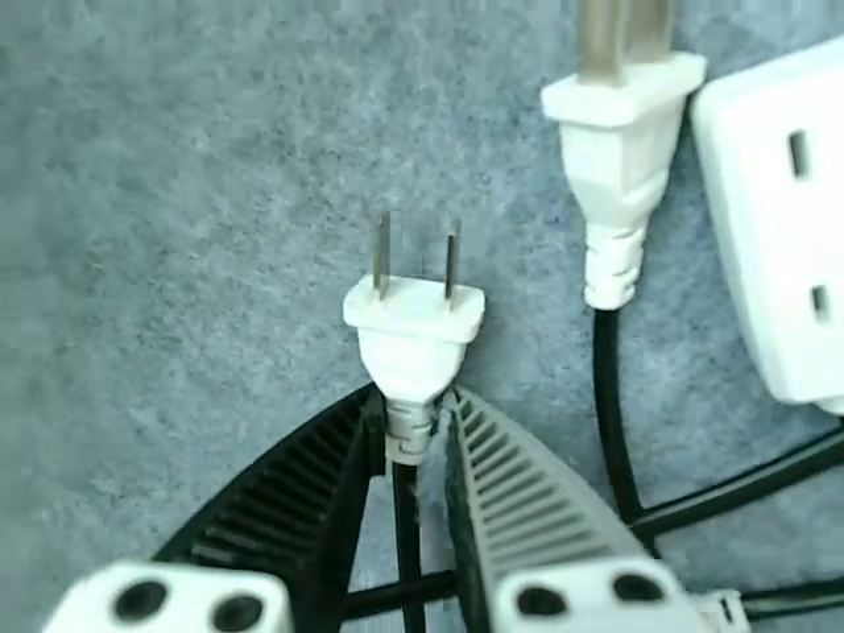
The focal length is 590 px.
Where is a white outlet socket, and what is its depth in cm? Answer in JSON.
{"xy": [769, 121], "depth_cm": 7.6}
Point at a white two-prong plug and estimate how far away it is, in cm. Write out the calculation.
Pixel: (417, 323)
Endpoints: (343, 308), (462, 359)
Apparent span = √((462 - 343)² + (359 - 308)²) = 129 px
True span ≈ 2.3 cm
Depth = focal length × true span / apparent span = 590 × 2.3 / 129 = 10.5 cm
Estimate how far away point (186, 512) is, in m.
0.15
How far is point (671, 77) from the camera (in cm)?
8.1
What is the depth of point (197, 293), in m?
0.13
